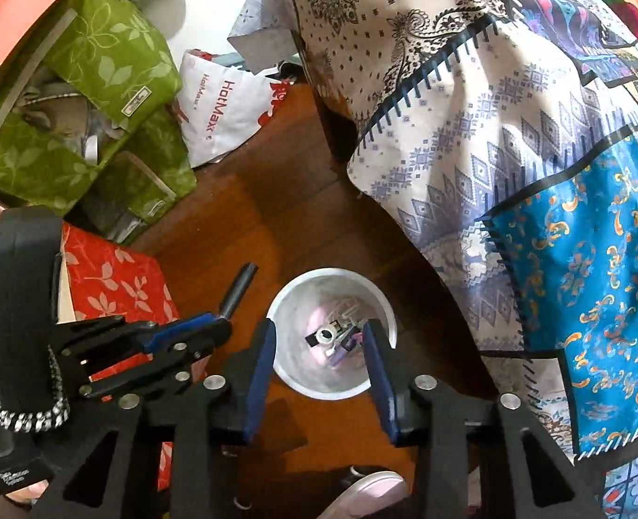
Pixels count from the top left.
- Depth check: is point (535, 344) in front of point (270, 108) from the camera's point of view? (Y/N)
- Y
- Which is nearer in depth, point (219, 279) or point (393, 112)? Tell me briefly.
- Point (393, 112).
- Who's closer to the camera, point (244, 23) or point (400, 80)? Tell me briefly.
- It's point (400, 80).
